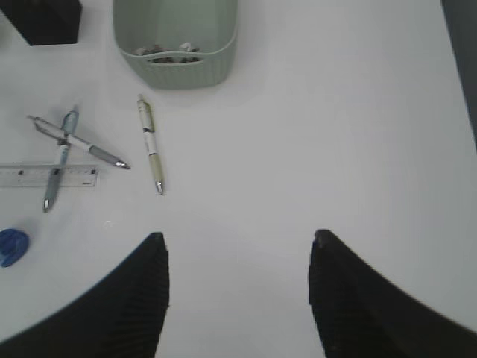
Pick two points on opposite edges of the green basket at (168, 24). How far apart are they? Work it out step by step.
True size ≈ 14.6 cm
Opposite edges: (117, 44), (235, 44)
Size in the image = 235 − 117 = 118 px
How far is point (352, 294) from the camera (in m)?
0.083
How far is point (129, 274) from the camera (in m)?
0.090
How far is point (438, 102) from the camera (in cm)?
50.8
